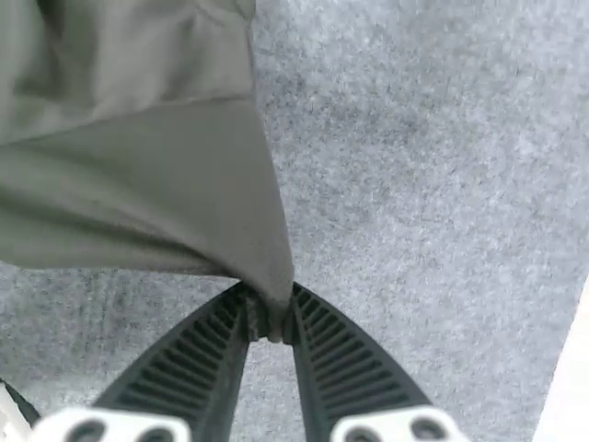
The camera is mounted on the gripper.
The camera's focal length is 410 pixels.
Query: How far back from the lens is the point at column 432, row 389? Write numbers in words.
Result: fourteen inches
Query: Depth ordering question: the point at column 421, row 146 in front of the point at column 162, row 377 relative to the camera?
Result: no
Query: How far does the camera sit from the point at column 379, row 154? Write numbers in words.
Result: twelve inches
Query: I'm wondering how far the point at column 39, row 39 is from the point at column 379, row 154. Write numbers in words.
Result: eight inches
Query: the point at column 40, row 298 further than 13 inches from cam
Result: no
